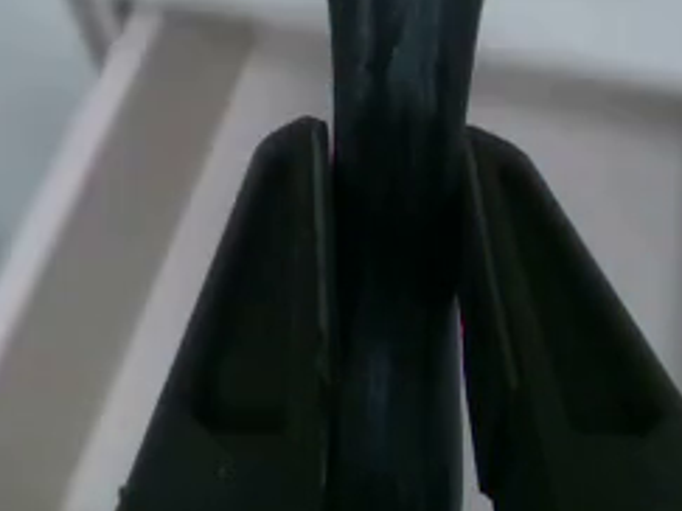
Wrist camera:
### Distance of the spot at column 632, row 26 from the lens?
33.0 cm

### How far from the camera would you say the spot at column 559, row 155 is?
56.1 cm

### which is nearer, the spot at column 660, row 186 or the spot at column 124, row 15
the spot at column 124, row 15

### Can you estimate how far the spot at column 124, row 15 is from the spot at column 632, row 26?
22.3 cm

